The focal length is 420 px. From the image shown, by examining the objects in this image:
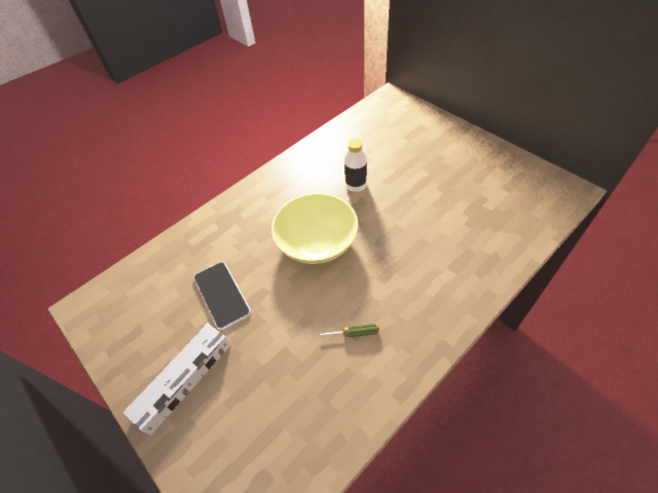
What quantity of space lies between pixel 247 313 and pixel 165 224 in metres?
1.274

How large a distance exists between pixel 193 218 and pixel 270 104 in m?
1.611

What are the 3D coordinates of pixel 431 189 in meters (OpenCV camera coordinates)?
(0.233, -0.130, 0.952)

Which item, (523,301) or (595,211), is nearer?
(595,211)

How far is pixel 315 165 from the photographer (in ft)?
3.353

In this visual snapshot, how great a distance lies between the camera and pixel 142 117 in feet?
7.807

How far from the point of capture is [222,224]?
0.931m

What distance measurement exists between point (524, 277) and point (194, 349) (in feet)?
2.043

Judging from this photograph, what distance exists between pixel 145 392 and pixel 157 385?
0.069ft

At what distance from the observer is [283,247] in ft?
2.775

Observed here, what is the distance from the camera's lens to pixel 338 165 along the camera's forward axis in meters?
1.017

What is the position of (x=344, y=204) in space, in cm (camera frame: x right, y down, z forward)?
(3.3, -8.7, 87.3)

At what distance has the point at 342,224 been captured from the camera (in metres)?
0.885

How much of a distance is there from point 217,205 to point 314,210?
0.762ft

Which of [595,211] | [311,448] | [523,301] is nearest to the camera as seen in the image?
[311,448]

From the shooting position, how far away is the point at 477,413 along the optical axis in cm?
133.6

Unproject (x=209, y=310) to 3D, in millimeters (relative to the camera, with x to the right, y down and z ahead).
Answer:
(-228, 122, 796)

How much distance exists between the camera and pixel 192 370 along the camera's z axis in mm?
697

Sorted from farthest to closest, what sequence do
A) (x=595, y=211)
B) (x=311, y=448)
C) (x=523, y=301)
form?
1. (x=523, y=301)
2. (x=595, y=211)
3. (x=311, y=448)

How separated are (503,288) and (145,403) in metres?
0.659

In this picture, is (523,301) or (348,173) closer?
(348,173)

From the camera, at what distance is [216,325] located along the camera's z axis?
0.777m
